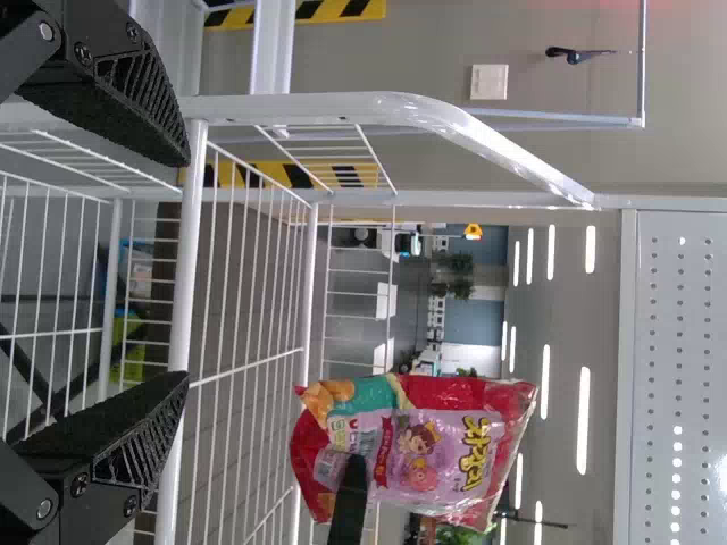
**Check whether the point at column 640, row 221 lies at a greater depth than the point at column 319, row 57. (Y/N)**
N

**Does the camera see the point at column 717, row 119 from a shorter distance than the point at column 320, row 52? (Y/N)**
Y

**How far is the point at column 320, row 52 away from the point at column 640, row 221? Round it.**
About 5 feet

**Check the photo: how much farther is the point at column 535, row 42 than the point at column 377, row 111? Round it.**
About 4 feet

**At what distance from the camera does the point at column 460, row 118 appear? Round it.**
About 1 foot

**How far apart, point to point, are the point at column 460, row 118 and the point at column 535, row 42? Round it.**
About 5 feet

